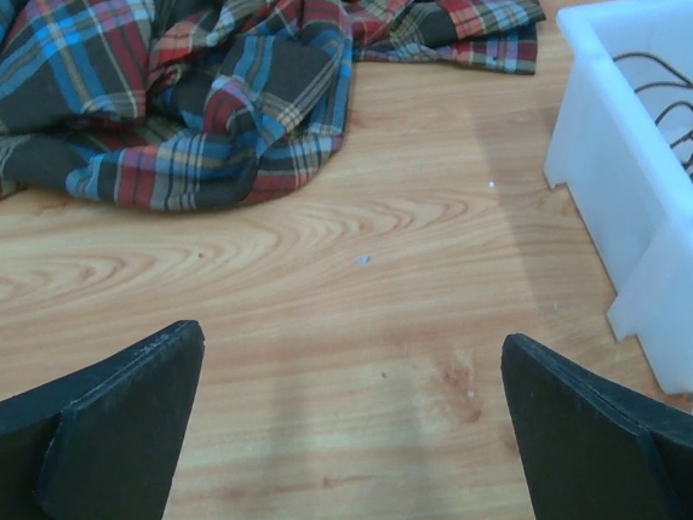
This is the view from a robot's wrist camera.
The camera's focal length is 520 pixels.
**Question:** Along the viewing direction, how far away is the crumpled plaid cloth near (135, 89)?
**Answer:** About 291 mm

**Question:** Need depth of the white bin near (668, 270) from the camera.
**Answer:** About 178 mm

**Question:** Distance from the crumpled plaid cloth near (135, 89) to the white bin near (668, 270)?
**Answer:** About 272 mm

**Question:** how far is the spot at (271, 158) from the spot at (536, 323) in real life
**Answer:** About 161 mm

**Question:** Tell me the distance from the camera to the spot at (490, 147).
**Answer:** About 299 mm

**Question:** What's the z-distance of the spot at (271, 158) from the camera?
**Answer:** About 287 mm

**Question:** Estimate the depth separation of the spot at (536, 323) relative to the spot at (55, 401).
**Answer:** About 146 mm

